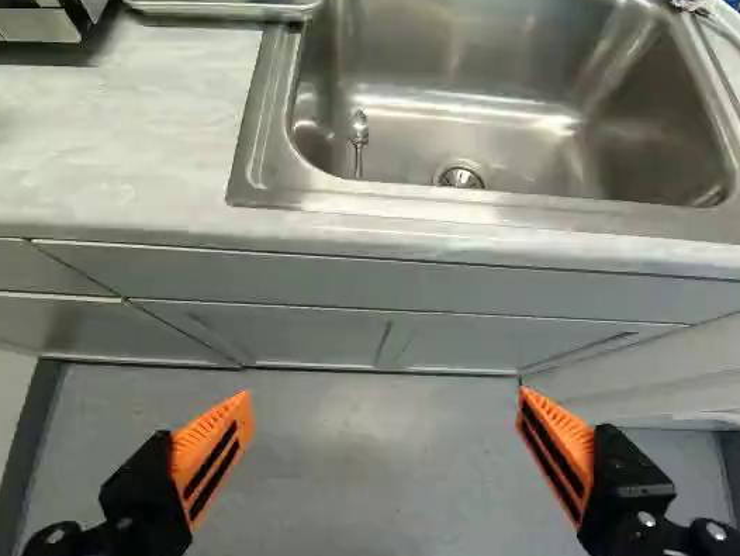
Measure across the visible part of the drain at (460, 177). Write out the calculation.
Real size: about 7.8 cm
Edges: (438, 177), (480, 177)
Apparent size = 480 - 438 = 42 px
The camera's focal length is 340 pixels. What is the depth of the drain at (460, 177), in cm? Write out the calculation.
Depth = focal length * real size / apparent size = 340 * 7.8 / 42 = 63.1 cm
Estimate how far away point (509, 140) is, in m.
0.640
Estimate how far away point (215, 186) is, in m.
0.330
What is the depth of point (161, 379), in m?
1.034
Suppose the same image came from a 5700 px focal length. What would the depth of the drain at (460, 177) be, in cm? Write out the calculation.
Depth = focal length * real size / apparent size = 5700 * 7.8 / 42 = 1058.6 cm
